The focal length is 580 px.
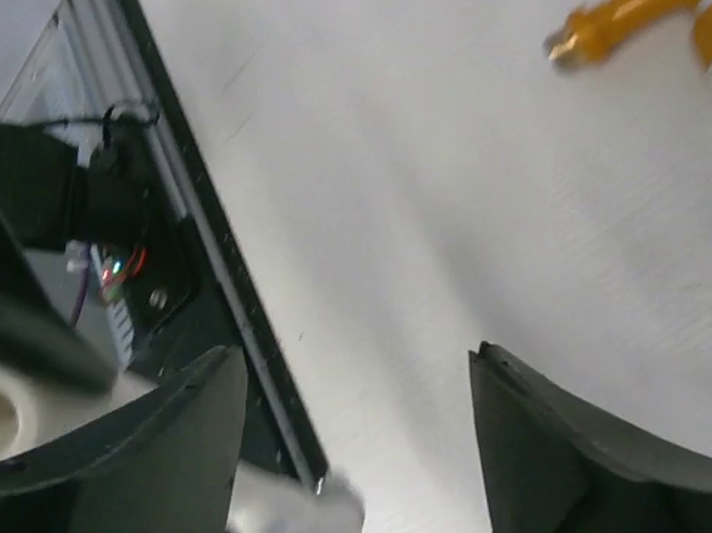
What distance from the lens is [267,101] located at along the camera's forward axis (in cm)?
42.4

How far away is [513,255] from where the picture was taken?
0.299 m

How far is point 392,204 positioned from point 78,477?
29.3 cm

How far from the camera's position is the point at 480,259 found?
0.310 metres

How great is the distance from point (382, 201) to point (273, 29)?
172 millimetres

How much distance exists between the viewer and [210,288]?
1.418 ft

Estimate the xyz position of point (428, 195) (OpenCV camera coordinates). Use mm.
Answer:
(41, -40, 333)

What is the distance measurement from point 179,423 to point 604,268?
9.08 inches

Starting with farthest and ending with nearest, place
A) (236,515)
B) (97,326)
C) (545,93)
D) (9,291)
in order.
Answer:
(97,326) > (545,93) > (236,515) > (9,291)

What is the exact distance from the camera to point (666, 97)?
26.4 centimetres

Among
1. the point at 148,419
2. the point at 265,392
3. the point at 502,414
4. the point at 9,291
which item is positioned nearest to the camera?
the point at 148,419

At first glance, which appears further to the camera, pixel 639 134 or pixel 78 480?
pixel 639 134

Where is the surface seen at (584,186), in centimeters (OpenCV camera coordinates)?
(11.1, -3.9, 28.2)

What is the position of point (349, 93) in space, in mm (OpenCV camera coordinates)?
(-4, -111, 378)

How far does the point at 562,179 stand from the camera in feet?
0.946

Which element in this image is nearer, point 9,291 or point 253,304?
point 9,291

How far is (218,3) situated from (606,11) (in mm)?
321

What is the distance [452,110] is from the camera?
13.02 inches

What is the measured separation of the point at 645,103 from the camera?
10.60 inches

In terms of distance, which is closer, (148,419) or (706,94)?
(148,419)

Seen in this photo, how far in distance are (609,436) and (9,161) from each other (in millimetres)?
403

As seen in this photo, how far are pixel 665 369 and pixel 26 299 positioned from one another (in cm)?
24.7

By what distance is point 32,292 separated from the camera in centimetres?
16.7
